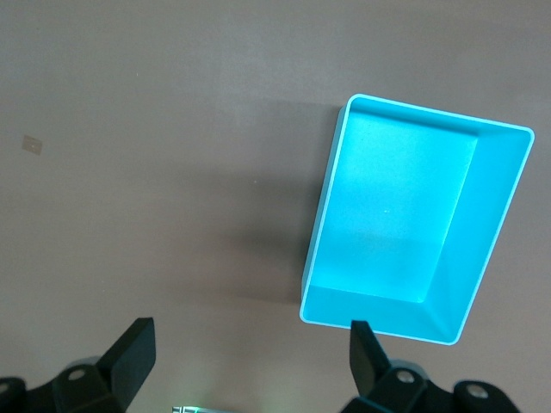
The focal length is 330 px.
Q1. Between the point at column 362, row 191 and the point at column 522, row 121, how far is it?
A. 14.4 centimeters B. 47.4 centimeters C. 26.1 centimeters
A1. C

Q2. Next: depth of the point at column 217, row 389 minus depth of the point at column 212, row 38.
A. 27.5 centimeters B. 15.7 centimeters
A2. B

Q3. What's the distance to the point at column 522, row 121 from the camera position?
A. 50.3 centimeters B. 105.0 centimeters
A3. A

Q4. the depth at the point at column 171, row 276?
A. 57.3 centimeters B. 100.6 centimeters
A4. A

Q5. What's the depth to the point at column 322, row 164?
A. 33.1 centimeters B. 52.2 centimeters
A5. B

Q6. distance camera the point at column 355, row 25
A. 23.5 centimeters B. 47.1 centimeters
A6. B

